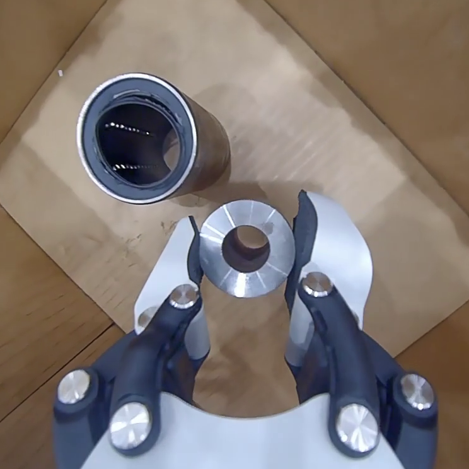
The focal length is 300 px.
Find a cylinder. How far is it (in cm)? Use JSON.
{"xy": [149, 144], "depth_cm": 16.2}
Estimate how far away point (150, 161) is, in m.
0.16
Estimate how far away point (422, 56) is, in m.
0.10
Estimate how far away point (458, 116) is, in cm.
10.8
